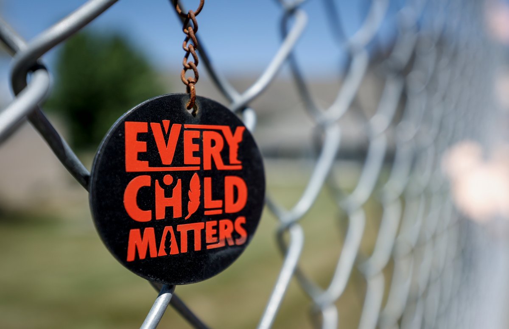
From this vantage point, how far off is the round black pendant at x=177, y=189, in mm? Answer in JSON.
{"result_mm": 144}
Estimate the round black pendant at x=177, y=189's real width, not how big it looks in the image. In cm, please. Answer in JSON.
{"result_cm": 4.5}
